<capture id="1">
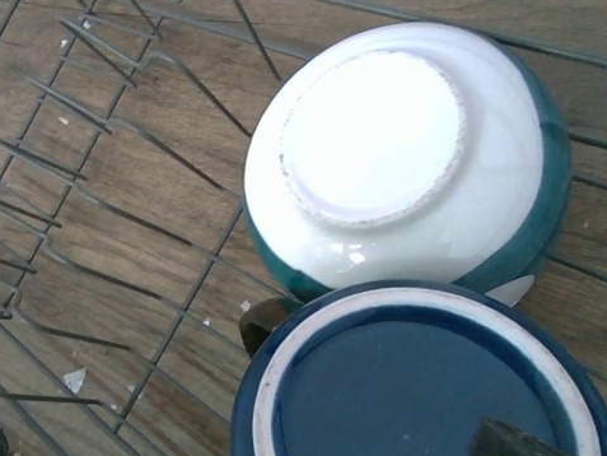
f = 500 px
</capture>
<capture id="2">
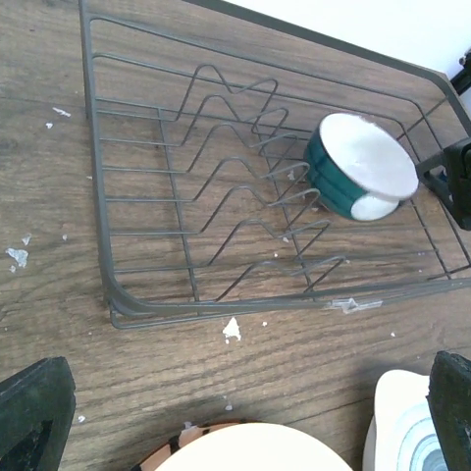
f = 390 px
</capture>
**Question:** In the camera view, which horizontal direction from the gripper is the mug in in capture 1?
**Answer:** Right.

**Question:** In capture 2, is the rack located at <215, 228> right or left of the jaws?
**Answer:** Left.

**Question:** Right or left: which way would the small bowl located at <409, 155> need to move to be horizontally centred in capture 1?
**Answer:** Left.

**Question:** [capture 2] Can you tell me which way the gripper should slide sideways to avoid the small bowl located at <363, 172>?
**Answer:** Left.

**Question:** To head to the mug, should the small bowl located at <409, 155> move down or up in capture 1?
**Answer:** Down.

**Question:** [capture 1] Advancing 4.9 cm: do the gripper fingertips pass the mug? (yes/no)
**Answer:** Yes.

